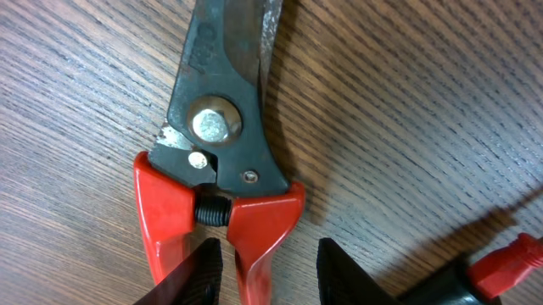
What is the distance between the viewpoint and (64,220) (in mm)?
114

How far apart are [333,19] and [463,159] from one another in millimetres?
57

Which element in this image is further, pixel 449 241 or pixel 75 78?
pixel 449 241

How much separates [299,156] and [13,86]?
0.294 ft

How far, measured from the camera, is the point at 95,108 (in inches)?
3.32

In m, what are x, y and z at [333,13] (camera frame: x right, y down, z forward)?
(0.015, -0.033, 0.065)

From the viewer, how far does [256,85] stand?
0.209 ft

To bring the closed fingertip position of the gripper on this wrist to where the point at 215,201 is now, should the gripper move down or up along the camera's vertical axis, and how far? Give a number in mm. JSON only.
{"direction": "up", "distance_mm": 20}

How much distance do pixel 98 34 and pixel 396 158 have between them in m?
0.091

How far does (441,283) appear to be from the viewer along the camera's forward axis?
101 mm

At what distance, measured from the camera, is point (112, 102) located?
8.3 centimetres

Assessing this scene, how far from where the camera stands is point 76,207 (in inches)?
4.30

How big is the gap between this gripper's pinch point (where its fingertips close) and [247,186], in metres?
0.031

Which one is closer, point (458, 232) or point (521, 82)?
point (521, 82)

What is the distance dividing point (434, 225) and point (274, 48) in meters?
0.082

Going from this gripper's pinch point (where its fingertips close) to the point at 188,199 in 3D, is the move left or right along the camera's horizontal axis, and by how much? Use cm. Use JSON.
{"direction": "left", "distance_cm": 2.3}

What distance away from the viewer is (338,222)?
3.94 inches

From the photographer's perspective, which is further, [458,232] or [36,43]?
[458,232]

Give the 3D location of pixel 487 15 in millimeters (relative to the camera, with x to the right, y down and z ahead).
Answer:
(49, -32, 62)

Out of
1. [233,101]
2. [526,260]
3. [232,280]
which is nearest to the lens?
[233,101]

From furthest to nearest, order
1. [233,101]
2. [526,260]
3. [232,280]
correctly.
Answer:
[232,280]
[526,260]
[233,101]

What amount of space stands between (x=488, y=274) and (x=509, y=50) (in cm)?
7.3

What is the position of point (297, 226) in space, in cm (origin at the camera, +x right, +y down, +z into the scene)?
(0.9, 2.7, 10.3)

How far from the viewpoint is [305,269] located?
116 mm

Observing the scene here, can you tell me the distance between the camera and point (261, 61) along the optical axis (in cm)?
6.3

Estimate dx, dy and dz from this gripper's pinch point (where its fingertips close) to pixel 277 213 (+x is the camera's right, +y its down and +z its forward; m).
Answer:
(0.003, -0.017, -0.016)

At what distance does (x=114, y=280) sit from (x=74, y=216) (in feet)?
0.142
